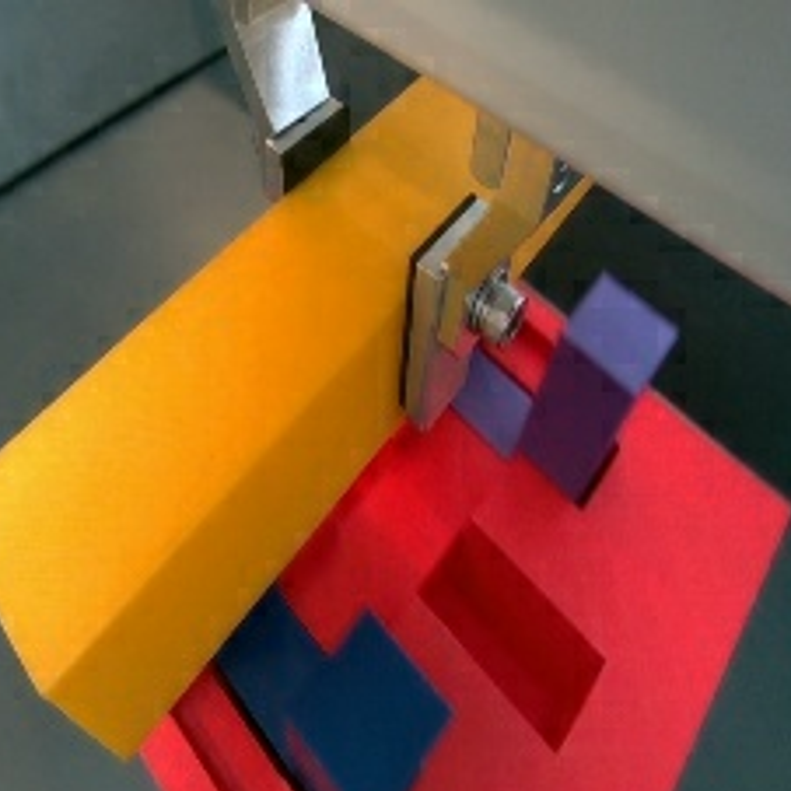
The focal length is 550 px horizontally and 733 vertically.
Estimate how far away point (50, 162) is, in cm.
39.2
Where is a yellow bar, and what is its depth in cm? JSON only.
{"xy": [138, 519], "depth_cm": 9.1}
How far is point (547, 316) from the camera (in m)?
0.265
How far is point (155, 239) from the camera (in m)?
0.361
